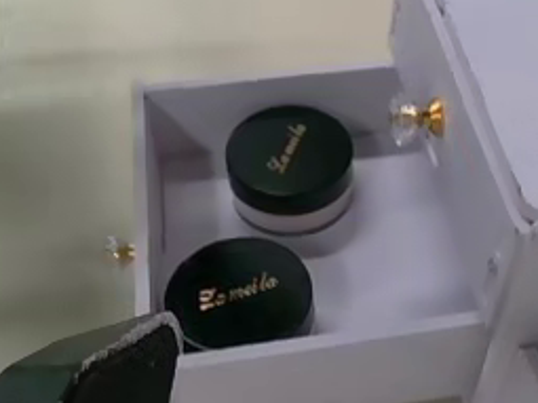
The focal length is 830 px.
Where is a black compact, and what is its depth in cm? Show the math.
Location: (239, 290)
Edge pixels: (165, 302), (311, 281)
Size in the image = √((311 - 165)² + (302 - 281)²) = 148 px
Actual size ≈ 5.3 cm
Distance from the camera = focal length × actual size / size in the image = 830 × 5.3 / 148 = 29.7 cm
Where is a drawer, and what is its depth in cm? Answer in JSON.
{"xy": [397, 340], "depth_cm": 27.8}
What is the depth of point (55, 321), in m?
0.335
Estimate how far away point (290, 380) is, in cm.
28.5
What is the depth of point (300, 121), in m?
0.354
